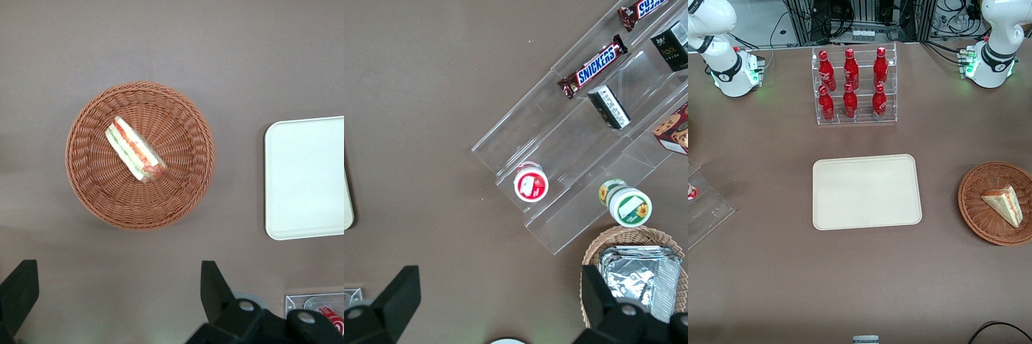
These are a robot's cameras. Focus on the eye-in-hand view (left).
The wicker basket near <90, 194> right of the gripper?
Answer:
No.
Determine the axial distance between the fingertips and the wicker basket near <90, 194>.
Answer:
Close to 41.1 centimetres.
